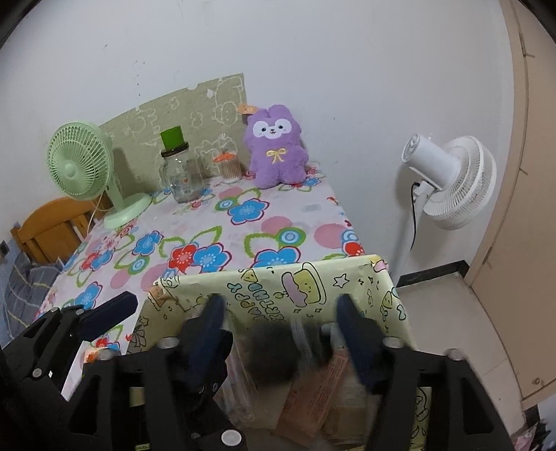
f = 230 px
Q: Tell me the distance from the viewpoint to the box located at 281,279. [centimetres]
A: 17.1 cm or so.
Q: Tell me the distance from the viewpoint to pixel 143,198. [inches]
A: 22.7 in from the camera.
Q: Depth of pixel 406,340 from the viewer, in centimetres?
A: 10.6 cm, roughly.
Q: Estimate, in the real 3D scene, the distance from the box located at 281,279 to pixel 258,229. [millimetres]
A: Around 221 mm, point to point.
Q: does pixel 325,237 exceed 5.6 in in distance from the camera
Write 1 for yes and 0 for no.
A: 1
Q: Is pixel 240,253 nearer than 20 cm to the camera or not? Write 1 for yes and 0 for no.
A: 0
